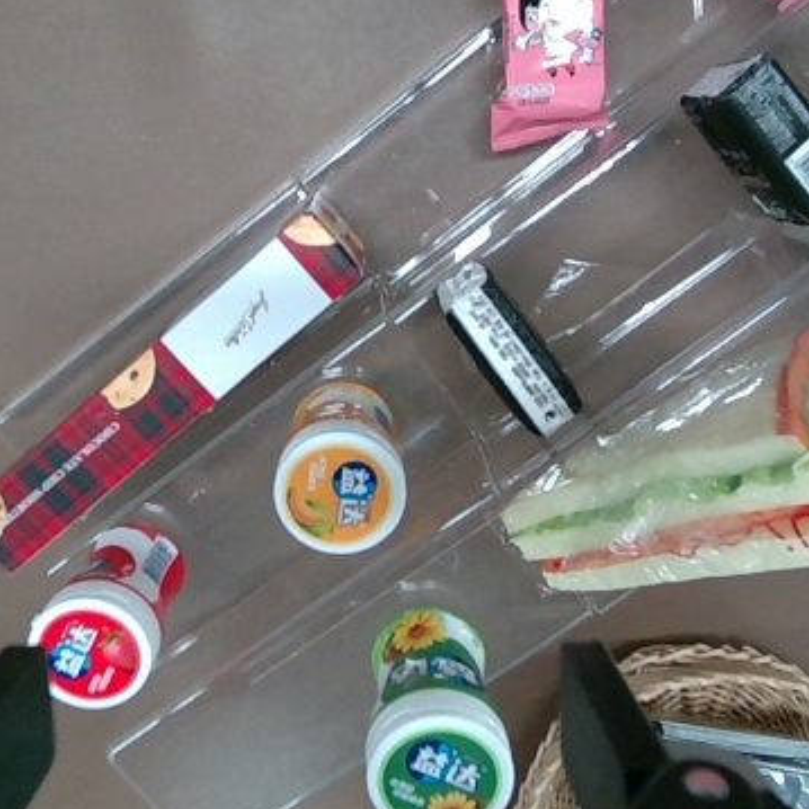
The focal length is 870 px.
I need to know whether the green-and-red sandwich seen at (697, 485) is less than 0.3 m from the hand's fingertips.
yep
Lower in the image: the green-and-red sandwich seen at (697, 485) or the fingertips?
the fingertips
